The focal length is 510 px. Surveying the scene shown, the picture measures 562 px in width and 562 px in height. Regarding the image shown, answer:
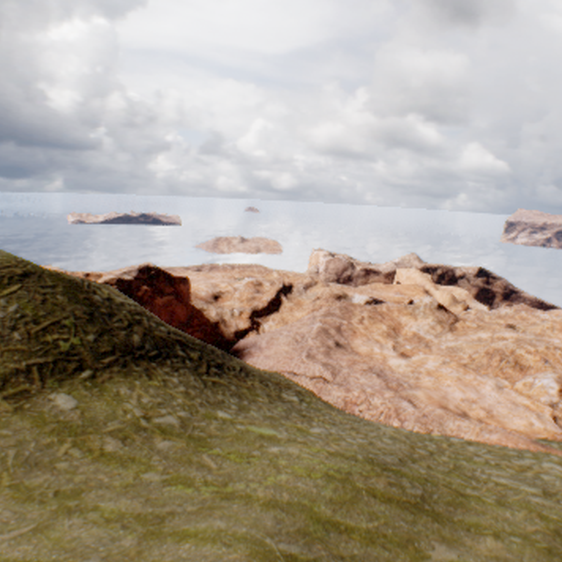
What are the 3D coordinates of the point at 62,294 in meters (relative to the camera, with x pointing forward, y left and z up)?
(27.53, 10.96, -0.46)

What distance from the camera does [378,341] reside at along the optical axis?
51341 mm

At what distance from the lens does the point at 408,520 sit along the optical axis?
16.6 meters

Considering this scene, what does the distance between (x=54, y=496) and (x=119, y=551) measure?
13.6 feet

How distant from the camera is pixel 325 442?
23.9 m

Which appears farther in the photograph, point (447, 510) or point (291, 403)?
point (291, 403)

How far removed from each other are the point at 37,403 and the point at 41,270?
908 centimetres

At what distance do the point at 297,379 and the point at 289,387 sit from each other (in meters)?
4.02

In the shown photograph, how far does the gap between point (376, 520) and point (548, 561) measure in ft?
15.7

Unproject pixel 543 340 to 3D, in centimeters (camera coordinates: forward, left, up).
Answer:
(5177, -2744, -606)

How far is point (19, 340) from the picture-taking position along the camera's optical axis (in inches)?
942

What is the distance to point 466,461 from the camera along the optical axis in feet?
82.8

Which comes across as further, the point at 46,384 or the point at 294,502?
the point at 46,384

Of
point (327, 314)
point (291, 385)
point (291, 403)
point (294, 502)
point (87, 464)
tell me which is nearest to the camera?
point (294, 502)

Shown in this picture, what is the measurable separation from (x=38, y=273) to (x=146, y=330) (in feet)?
20.4

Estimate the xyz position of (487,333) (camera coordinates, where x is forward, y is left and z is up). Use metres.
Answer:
(54.80, -22.62, -5.62)

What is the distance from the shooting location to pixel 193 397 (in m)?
26.2

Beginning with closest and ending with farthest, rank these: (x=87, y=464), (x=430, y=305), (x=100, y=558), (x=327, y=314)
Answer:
(x=100, y=558), (x=87, y=464), (x=327, y=314), (x=430, y=305)

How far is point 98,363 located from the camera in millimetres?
25100

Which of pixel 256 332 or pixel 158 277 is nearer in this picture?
pixel 158 277

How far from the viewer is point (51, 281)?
91.4ft

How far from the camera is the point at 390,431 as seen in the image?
30.0m

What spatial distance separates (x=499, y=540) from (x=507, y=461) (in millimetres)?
11233
